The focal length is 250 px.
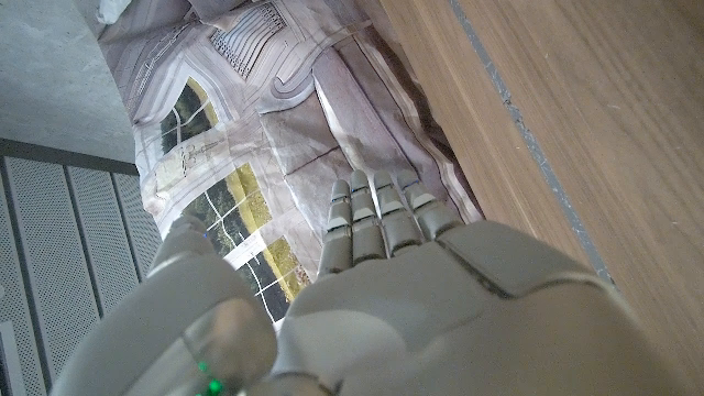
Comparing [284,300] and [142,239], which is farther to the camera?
[142,239]

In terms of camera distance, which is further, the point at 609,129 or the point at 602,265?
the point at 602,265

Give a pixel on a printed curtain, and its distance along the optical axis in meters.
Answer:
(253, 132), 0.623 meters

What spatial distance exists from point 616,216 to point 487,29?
20.4 centimetres

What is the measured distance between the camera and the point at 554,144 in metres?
0.240

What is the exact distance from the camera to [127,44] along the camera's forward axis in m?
0.774

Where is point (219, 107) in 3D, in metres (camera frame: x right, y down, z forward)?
(-0.358, -0.250, 0.693)

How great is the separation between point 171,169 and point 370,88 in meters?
0.545

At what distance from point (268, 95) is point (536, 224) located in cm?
63.4

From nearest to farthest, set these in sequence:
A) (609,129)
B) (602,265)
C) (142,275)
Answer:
(609,129) → (602,265) → (142,275)

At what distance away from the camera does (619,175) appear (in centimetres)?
18.7

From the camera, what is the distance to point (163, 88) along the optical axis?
72.2cm

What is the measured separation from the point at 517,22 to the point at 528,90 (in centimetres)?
5.8

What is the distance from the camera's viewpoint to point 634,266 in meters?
0.209

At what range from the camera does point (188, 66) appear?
68.2 centimetres

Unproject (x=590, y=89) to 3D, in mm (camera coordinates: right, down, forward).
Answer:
(180, -77, 182)

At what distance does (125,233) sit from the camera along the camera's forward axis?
1.317m

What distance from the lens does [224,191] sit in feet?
1.911
